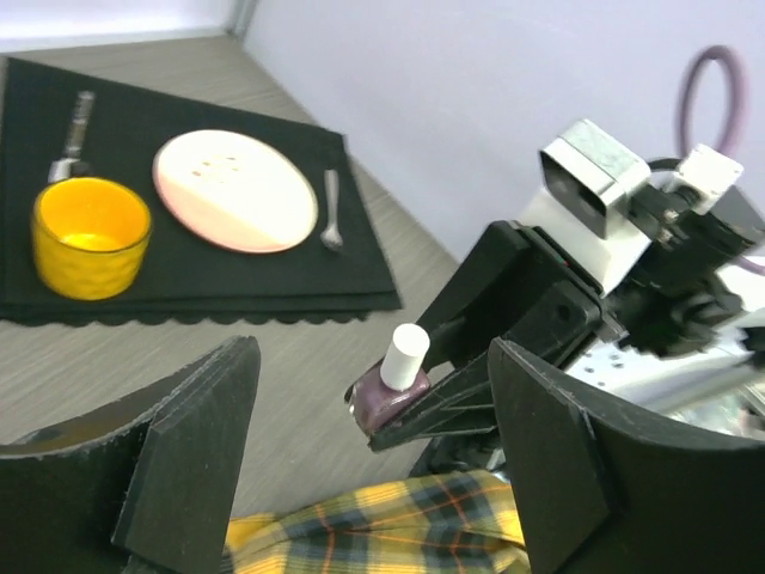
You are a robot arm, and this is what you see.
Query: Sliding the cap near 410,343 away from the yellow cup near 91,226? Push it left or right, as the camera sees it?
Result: right
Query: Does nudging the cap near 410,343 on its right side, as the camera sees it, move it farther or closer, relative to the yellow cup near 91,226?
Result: closer
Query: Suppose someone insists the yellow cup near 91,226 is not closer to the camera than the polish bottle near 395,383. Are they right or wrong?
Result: right
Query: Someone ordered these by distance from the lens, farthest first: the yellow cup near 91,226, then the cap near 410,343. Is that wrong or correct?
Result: correct
